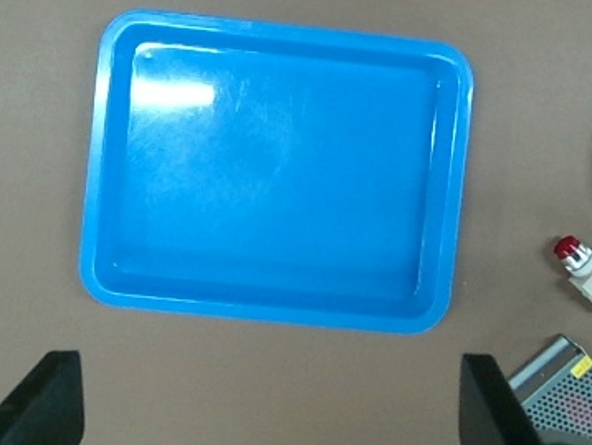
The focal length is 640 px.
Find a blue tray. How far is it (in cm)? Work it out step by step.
Location: (275, 177)
Edges: (90, 153), (460, 192)
Size in the image = sqrt((460 - 90)**2 + (192 - 153)**2) = 372 px
Physical size ~ 33.2 cm
Distance = focal length * physical size / size in the image = 640 * 33.2 / 372 = 57.1 cm
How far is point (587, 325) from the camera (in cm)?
61.9
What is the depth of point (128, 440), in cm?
60.1
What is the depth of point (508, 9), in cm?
60.8
